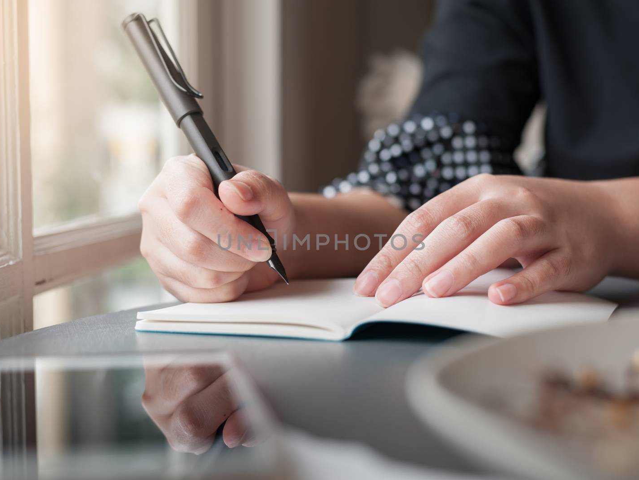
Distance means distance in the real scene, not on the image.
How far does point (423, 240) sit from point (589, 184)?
0.17 m

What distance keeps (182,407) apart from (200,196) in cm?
19

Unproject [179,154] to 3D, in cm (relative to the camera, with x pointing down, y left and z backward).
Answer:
(-15, 24, -104)

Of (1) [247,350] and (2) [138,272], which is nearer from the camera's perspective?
(1) [247,350]

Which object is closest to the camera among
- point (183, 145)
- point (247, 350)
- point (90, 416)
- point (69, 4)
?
point (90, 416)

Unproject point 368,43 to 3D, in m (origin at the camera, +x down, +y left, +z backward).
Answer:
(-0.58, -0.15, -1.82)

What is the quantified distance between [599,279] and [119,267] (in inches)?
22.3

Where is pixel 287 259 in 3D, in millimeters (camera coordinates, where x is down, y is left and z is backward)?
(17, 26, -510)

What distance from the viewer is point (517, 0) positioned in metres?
0.86

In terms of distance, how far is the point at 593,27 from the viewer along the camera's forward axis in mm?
829

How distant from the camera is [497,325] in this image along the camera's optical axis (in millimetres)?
318

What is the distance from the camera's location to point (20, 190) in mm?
510

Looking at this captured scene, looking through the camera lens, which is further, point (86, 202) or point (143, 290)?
point (143, 290)

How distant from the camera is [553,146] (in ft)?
2.68

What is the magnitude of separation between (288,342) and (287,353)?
0.02 metres

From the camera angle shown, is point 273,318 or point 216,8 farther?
point 216,8

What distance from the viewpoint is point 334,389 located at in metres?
0.26

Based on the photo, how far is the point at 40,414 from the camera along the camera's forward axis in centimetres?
22

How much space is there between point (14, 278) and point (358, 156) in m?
1.33

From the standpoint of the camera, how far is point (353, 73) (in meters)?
1.74

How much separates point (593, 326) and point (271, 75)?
3.44ft

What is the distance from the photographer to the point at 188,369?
27 centimetres

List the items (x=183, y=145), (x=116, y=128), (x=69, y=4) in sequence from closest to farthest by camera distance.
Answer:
(x=69, y=4)
(x=116, y=128)
(x=183, y=145)
